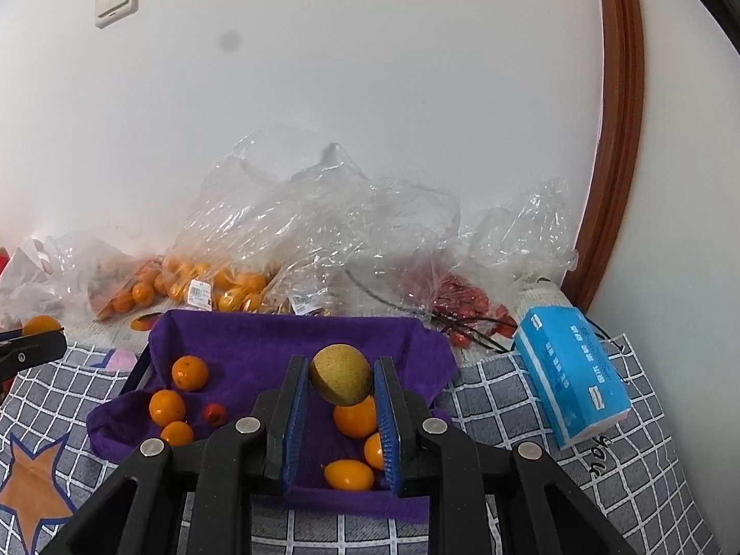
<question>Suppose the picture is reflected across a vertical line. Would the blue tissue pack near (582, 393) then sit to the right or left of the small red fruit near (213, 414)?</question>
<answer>left</answer>
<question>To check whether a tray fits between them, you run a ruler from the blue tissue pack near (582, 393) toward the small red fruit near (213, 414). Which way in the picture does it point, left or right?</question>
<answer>left</answer>
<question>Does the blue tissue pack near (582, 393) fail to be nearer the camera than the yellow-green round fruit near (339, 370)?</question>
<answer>yes</answer>
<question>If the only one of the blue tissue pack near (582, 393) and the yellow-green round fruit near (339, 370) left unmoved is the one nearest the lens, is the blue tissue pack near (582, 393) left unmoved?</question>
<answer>no</answer>
